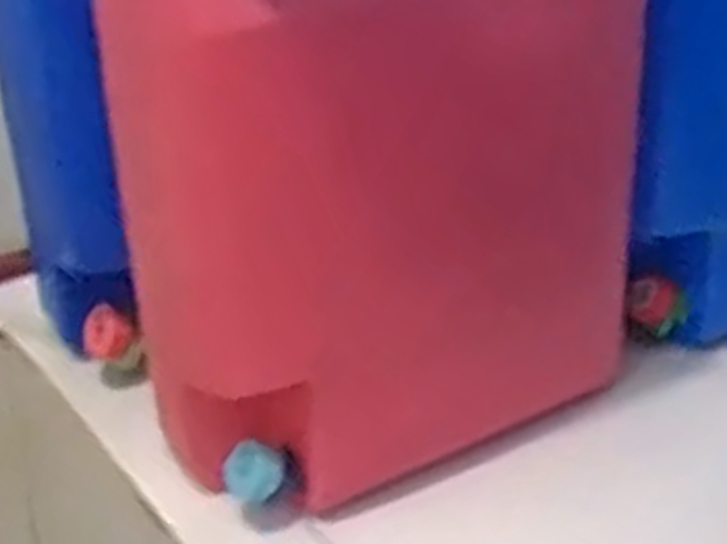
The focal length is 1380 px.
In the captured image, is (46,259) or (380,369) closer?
(380,369)

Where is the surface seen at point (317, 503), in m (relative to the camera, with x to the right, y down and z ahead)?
(-0.029, 0.147, 0.871)

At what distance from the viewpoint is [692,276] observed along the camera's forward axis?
99.8 centimetres

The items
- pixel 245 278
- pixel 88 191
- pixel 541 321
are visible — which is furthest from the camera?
pixel 88 191

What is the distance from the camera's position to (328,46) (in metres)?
0.735

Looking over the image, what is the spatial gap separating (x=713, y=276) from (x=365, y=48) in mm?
358

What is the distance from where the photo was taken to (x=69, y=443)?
3.862ft

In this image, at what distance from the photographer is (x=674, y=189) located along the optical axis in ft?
3.163

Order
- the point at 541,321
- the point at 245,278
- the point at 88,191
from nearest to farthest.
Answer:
the point at 245,278 < the point at 541,321 < the point at 88,191

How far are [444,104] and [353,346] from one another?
154 millimetres

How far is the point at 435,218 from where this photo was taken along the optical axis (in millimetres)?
801

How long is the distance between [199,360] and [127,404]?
250 millimetres

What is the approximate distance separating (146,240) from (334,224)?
0.439ft

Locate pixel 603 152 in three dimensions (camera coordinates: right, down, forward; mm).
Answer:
(152, -76, 863)

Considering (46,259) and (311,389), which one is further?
(46,259)

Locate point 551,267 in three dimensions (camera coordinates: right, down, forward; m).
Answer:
(0.121, -0.003, 0.875)

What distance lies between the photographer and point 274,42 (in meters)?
0.734

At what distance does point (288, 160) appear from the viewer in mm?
766

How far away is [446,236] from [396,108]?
3.53 inches

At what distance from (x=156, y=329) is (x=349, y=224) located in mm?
153

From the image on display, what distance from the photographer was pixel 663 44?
91.7cm

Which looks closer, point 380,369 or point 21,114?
point 380,369

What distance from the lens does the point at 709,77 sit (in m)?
0.921
